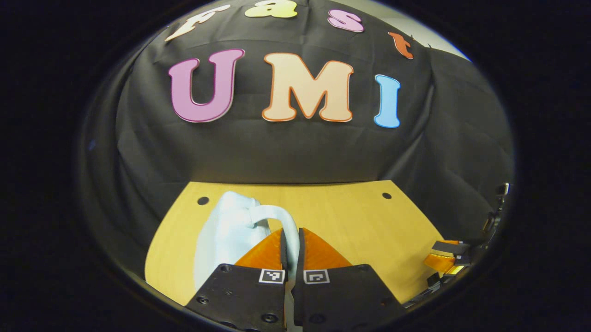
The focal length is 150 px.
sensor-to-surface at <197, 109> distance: 41 centimetres
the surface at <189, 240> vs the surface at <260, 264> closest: The surface at <260, 264>
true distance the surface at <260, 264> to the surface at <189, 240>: 46 centimetres
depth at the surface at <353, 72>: 42 centimetres
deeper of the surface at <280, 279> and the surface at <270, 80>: The surface at <270, 80>
